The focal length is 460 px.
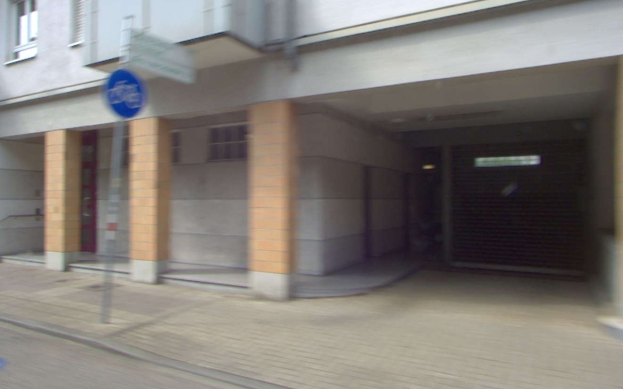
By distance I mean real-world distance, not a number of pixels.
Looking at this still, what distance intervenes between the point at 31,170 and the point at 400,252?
9401mm

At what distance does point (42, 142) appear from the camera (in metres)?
11.1

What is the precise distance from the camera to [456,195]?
44.1 feet

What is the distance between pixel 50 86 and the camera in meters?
9.10

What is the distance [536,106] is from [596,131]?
66.6 inches

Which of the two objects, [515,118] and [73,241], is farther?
[515,118]

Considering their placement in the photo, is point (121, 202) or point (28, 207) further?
point (28, 207)

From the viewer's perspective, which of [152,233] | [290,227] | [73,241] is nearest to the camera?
[290,227]

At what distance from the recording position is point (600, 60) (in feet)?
16.9

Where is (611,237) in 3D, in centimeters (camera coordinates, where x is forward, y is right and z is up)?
(721, 427, -59)

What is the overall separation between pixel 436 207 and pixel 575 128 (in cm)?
433

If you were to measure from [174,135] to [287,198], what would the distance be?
12.9 feet

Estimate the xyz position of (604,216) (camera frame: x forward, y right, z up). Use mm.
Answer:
(8974, 5204, -368)

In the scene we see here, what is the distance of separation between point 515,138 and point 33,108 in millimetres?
10935

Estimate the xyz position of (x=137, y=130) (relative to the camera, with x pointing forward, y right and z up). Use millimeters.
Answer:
(7965, -3119, 1108)

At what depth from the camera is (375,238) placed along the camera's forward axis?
10637mm

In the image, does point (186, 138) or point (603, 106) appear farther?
point (186, 138)

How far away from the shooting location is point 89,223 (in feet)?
40.3

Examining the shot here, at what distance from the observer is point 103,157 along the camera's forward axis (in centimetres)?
1027

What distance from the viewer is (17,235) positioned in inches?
413

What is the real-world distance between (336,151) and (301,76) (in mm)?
2202

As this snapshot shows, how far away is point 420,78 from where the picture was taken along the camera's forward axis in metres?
5.80

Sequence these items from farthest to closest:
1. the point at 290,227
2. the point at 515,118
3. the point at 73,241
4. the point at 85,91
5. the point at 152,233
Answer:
1. the point at 515,118
2. the point at 73,241
3. the point at 85,91
4. the point at 152,233
5. the point at 290,227
